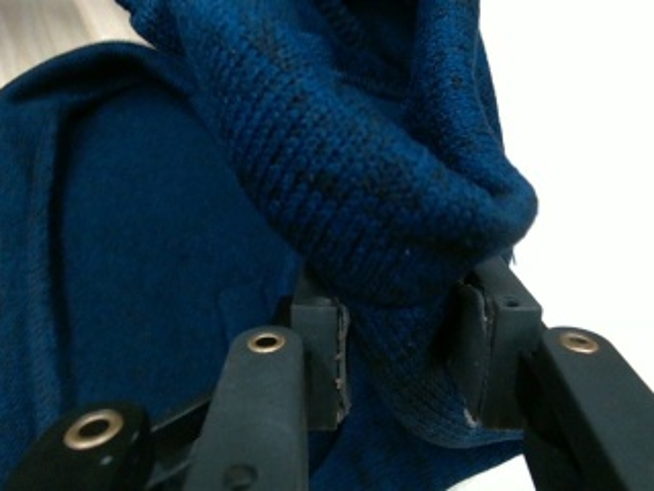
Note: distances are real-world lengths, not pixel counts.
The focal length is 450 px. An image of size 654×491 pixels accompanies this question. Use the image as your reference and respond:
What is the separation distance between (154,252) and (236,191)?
44 millimetres

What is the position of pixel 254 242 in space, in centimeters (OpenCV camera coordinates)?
(-3.1, -0.1, 19.3)

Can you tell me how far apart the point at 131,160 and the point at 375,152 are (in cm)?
17.2

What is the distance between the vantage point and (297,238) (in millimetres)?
79

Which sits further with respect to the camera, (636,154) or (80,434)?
(636,154)

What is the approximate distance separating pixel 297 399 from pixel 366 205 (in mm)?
32

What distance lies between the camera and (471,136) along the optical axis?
83 millimetres

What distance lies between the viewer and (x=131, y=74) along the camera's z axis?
230mm

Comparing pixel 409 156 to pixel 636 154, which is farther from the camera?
pixel 636 154

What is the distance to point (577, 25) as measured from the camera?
30.0 cm

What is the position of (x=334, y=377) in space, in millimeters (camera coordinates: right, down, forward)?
(1, 24, 80)

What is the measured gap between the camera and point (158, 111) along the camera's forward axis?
225mm

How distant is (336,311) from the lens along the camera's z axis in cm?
7.9

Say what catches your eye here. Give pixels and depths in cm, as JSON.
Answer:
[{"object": "knit", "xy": [377, 185], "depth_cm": 7.1}]

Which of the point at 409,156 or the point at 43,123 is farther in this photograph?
the point at 43,123

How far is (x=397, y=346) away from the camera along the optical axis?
89 millimetres

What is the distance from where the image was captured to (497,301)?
0.075 meters

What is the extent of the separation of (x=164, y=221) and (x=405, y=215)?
0.148 meters
